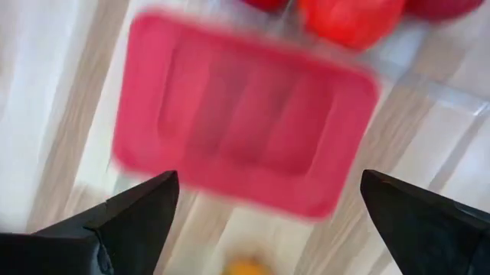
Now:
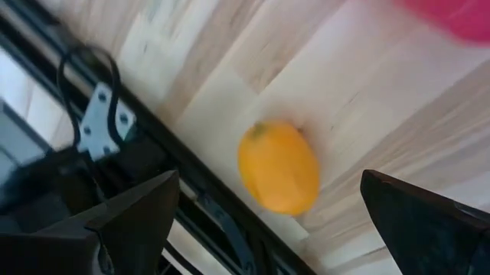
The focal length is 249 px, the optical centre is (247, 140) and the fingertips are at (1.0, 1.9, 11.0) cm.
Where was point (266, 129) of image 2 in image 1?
[231, 271]
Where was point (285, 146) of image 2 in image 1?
out of view
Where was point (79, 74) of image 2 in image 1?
out of view
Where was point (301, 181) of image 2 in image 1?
out of view
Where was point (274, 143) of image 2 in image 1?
out of view
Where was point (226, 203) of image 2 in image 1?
out of view
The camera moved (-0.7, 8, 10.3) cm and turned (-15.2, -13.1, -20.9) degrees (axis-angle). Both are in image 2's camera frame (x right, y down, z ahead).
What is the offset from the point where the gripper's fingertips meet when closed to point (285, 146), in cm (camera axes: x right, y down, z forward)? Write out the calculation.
Match in image 1: out of view, so can't triangulate
Depth ≈ 17.5 cm
Right of the camera = (x - centre x) · depth / focal length = (285 - 247) · 17.5 / 249 = 2.7 cm
Down from the camera = (y - centre y) · depth / focal length = (146 - 140) · 17.5 / 249 = 0.4 cm
From the fingertips = (right, down, depth) - fingertips = (2.7, 0.4, 17.5) - (1.0, 1.9, 11.0) = (1.7, -1.5, 6.5) cm
If I closed now, would that point be between the fingertips? no
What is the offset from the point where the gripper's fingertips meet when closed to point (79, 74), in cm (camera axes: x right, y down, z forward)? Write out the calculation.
Match in image 1: out of view, so can't triangulate
Depth ≈ 26.2 cm
Right of the camera ≈ -18.0 cm
Down from the camera ≈ -7.0 cm
From the fingertips = (right, down, depth) - fingertips = (-18.0, -7.0, 26.2) - (1.0, 1.9, 11.0) = (-19.0, -8.9, 15.2) cm
If I closed now, would that point be between the fingertips? no
